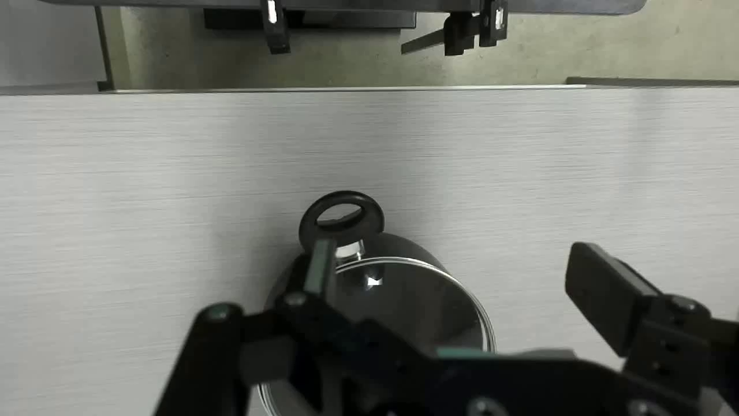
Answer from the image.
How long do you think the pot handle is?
It comes to about 8.1 centimeters.

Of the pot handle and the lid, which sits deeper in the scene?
The lid, by depth.

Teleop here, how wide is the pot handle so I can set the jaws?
Best guess: 5.3 centimeters.

